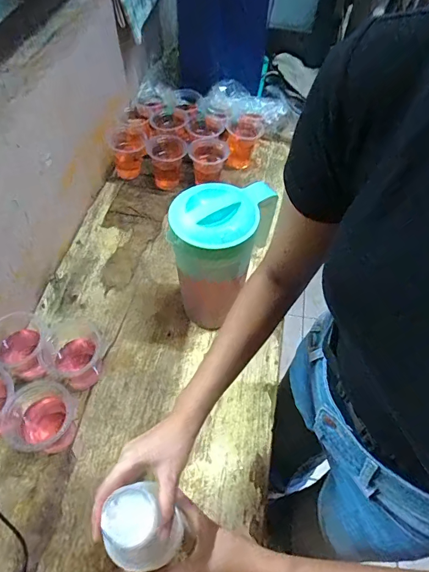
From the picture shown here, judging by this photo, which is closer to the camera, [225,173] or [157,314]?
[157,314]

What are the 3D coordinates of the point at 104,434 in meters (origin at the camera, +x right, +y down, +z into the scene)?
(-0.164, 0.221, 0.585)

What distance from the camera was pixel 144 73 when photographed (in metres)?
1.00

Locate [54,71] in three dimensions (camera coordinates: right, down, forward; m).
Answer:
(-0.254, -0.339, 0.624)

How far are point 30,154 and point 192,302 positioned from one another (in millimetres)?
345

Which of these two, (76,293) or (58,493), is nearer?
(58,493)

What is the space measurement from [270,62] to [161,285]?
854 millimetres

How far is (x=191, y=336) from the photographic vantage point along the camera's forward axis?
0.68 metres

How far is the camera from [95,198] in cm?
86.7

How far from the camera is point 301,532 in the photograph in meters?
0.84

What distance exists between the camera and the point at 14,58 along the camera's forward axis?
551 millimetres

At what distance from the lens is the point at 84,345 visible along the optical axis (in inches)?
24.88

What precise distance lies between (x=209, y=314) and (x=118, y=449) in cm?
26.0

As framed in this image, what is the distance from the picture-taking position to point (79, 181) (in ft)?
2.60

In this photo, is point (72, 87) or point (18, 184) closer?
point (18, 184)

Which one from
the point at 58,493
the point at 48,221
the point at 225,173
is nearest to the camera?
the point at 58,493

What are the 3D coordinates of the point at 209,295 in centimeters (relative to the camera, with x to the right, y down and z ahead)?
(-0.9, 1.7, 69.4)

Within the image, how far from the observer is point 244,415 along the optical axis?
1.996ft

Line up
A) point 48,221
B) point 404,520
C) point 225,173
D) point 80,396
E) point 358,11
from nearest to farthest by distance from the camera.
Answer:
point 404,520 < point 80,396 < point 48,221 < point 225,173 < point 358,11

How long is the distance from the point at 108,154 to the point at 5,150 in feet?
1.10

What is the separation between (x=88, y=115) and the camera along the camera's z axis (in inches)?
31.30

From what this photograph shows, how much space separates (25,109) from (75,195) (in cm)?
22.4

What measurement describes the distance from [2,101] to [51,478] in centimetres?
51.7
